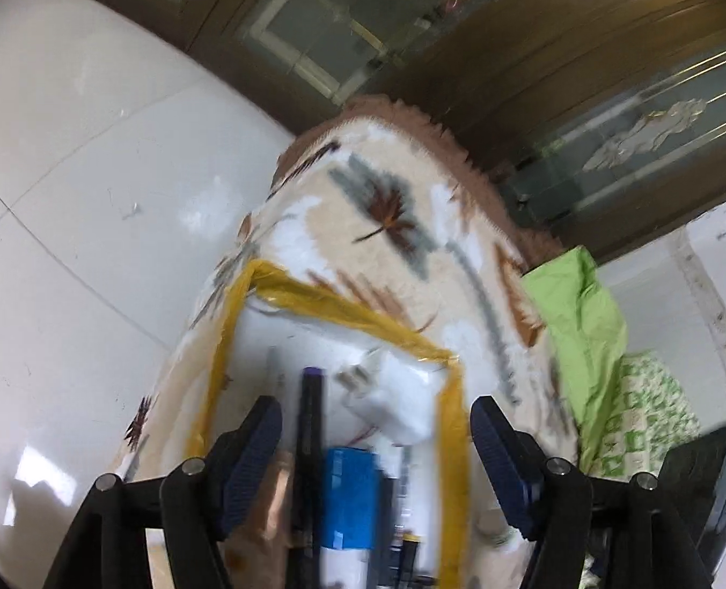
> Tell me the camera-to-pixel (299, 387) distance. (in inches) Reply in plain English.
Pixel (299, 387) lies at roughly 7 inches from the camera.
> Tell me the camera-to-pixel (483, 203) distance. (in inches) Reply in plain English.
Pixel (483, 203) lies at roughly 21 inches from the camera.
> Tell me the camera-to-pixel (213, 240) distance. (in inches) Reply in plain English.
Pixel (213, 240) lies at roughly 26 inches from the camera.
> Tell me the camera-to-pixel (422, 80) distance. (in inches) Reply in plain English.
Pixel (422, 80) lies at roughly 31 inches from the camera.
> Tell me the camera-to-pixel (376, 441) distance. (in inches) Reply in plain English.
Pixel (376, 441) lies at roughly 8 inches from the camera.
